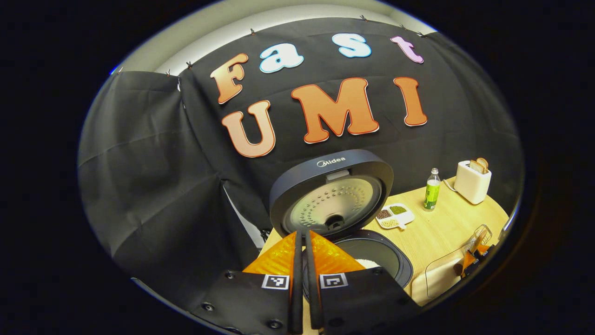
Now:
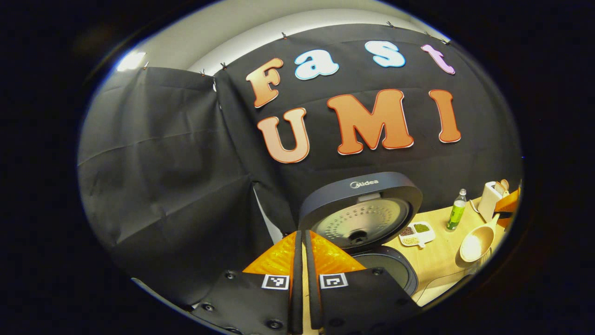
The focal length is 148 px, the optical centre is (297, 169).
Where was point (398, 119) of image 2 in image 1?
[363, 106]
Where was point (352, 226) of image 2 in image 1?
[326, 210]
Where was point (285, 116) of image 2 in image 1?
[249, 110]
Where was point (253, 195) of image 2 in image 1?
[224, 194]
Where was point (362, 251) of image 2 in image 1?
[342, 236]
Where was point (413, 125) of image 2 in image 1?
[378, 111]
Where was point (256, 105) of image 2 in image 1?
[220, 101]
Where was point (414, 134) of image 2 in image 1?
[379, 119]
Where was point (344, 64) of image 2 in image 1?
[309, 56]
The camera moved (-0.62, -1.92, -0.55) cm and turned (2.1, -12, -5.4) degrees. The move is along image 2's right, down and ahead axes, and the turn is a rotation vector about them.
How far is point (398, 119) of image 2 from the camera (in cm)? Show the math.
Match in image 1: (363, 106)
Lens distortion: too large to triangulate
Depth ≈ 49.6 cm
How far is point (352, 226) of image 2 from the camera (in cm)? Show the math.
Match in image 1: (326, 210)
Lens distortion: too large to triangulate
Depth ≈ 24.9 cm
